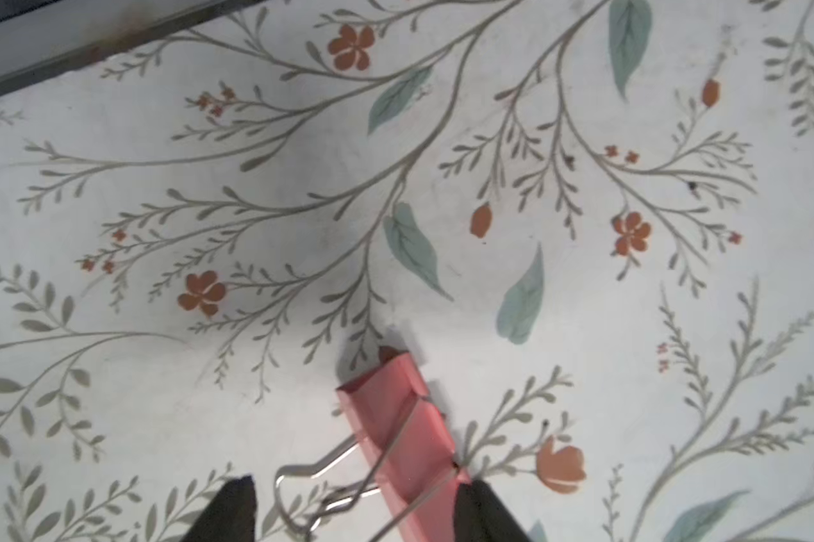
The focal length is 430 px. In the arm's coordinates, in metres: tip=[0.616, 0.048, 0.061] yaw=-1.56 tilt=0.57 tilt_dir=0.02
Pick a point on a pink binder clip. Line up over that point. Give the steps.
Pink binder clip: at (401, 434)
Spot straight below the gripper: (363, 447)
Gap right in the image: about 0.011 m
Gap up in the image: about 0.004 m
Image right, in the arm's axes = (cos(yaw), sin(yaw)) = (cos(-1.56), sin(-1.56)) = (0.011, -1.000)
Image up, in the arm's axes = (-sin(yaw), cos(yaw)) = (1.000, 0.011)
Move = gap right * image right + gap up * image up = 0.011 * (0.011, -1.000) + 0.004 * (1.000, 0.011) = (0.004, -0.011) m
Goal = tip + move = (0.616, 0.048) + (0.004, -0.011) = (0.620, 0.037) m
Distance to move = sqrt(0.004^2 + (-0.011)^2) = 0.012 m
Lined up before moving (within 0.02 m)? 0.012 < 0.02, so yes
